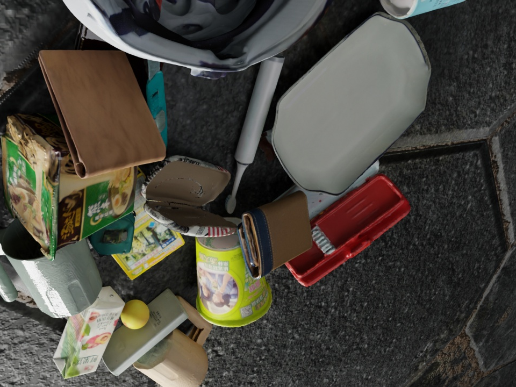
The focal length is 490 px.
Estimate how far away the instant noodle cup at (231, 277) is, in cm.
69.2
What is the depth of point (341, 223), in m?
0.691
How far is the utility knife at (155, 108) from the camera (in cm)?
51.6
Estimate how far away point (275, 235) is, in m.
0.634
